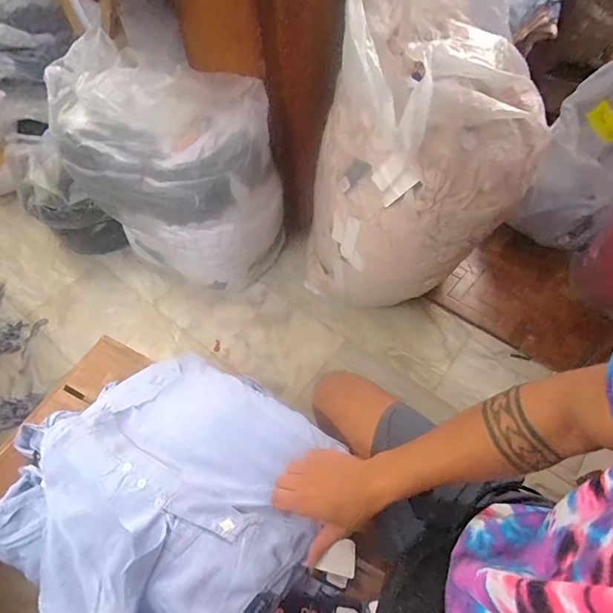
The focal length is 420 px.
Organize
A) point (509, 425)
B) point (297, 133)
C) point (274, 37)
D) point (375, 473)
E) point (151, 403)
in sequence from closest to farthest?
point (509, 425) → point (375, 473) → point (151, 403) → point (274, 37) → point (297, 133)

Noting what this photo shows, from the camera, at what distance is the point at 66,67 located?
3.570ft

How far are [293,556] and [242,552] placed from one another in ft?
0.22

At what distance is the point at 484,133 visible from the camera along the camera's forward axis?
0.87m

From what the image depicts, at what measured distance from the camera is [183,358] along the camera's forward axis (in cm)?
75.7

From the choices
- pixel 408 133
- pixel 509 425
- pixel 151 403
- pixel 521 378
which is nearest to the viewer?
pixel 509 425

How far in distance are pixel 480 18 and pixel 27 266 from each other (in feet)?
5.30

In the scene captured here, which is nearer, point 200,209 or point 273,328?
point 200,209

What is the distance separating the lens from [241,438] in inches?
23.18

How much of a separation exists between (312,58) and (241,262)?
600 millimetres

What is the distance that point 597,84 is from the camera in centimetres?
121.0

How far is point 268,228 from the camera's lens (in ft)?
4.46

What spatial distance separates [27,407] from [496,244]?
158.2 centimetres

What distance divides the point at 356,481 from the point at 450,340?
92.3cm

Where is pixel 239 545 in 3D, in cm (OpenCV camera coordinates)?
(-8.2, 29.0, 51.1)

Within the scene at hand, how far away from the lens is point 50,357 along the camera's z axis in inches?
51.87

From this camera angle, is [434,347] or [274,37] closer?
[274,37]

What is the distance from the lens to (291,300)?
142.1 centimetres

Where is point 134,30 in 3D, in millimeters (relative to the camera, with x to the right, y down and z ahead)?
(-441, -707, 1079)

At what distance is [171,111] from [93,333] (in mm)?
738

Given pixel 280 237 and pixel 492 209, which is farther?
pixel 280 237

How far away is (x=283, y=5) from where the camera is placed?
102.2cm

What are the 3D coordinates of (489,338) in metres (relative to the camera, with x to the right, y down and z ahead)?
(0.565, 0.100, 1.300)
